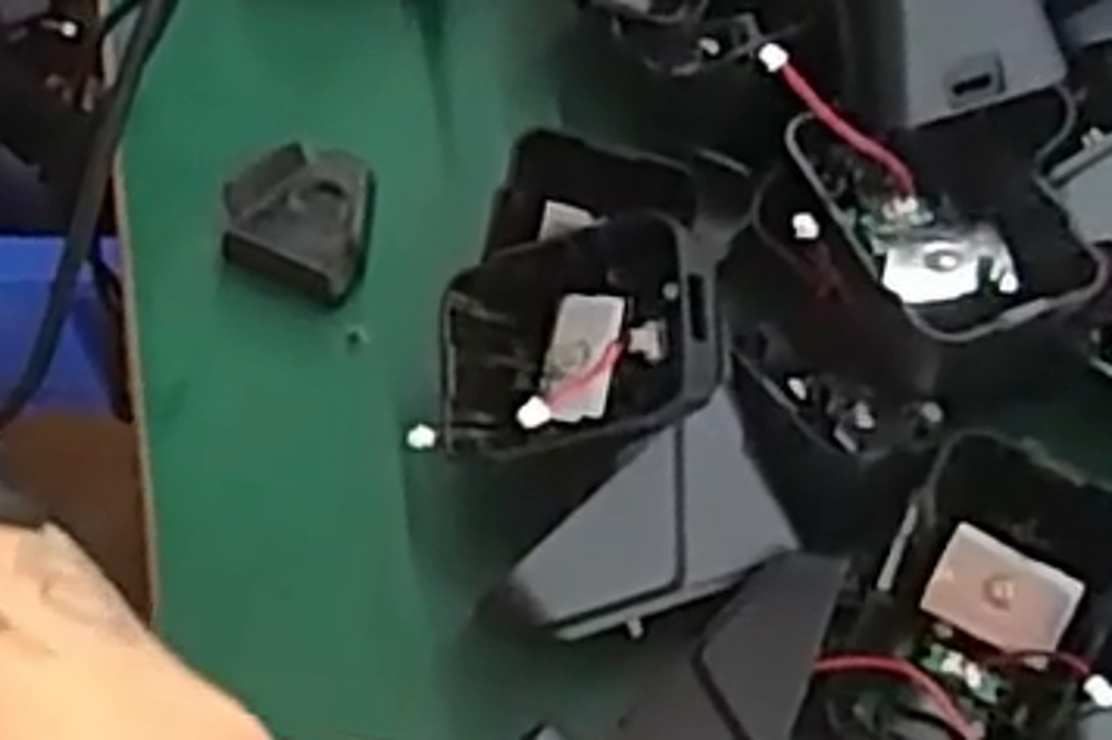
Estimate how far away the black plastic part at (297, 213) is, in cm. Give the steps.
Edge pixels: (300, 142), (300, 296)
Physical span ≈ 3.8 cm
Span in the image = 296 - 142 = 154 px
Focal length ≈ 1740 px
Depth = focal length × physical span / span in the image = 1740 × 3.8 / 154 = 42.9 cm
